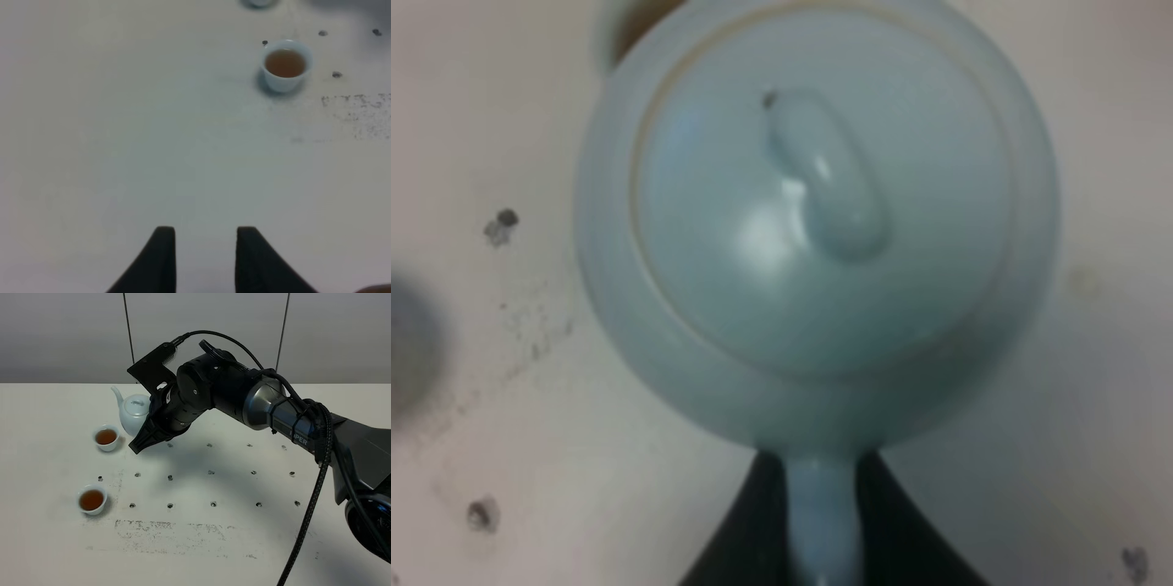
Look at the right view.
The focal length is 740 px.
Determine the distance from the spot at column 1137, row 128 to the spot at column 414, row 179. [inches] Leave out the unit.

9.9

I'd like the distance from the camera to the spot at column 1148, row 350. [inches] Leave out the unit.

9.9

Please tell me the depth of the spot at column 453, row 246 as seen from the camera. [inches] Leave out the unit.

9.7

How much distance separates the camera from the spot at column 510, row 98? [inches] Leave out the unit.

10.1

